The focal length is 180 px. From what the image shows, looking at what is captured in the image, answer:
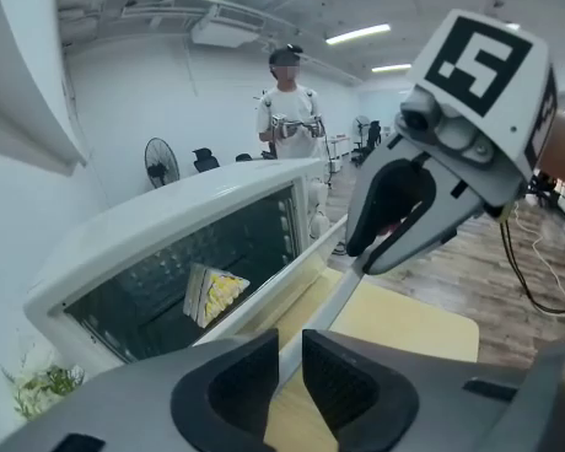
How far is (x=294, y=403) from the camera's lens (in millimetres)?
199

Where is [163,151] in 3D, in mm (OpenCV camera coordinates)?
(-1585, -1023, 2188)

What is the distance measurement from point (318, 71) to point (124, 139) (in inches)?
189.40

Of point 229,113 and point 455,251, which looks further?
point 229,113

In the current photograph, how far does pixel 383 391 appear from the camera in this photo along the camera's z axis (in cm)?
4.0

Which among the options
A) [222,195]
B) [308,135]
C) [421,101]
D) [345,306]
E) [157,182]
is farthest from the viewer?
[157,182]

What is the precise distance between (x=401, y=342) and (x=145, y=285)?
0.528m

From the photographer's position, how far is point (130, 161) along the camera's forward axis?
1995 millimetres

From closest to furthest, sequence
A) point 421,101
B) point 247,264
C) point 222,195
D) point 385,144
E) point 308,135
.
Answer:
point 421,101 → point 385,144 → point 222,195 → point 247,264 → point 308,135

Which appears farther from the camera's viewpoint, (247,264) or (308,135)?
(308,135)

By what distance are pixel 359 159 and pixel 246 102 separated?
337.1 centimetres

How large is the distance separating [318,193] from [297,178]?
5.0 cm

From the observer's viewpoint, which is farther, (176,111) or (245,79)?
(245,79)

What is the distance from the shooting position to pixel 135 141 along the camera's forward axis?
6.535 feet

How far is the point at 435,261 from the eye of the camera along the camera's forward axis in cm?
127.3

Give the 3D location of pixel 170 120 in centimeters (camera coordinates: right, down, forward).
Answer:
(-159.4, -152.5, 225.5)

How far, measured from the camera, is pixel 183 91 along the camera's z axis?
89.49 inches

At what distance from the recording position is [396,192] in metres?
0.152

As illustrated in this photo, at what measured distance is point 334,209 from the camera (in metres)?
2.572

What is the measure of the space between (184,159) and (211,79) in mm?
1421

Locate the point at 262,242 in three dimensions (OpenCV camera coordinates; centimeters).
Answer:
(-4.5, 3.7, 41.0)

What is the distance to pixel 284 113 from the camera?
123.9cm
